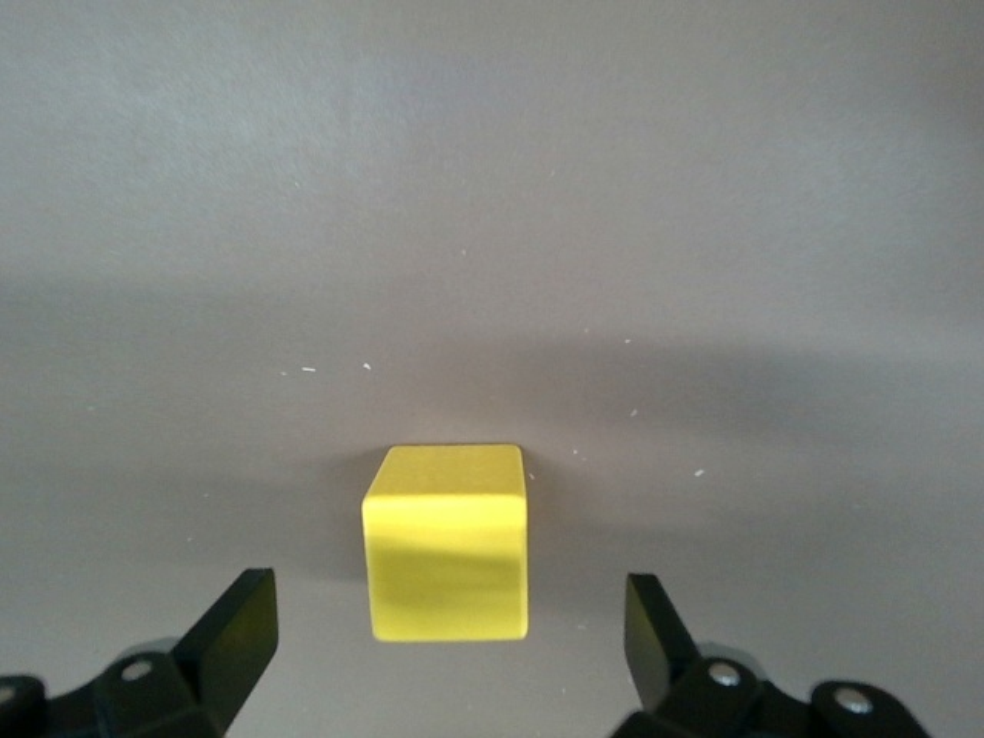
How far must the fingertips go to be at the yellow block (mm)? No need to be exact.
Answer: 17
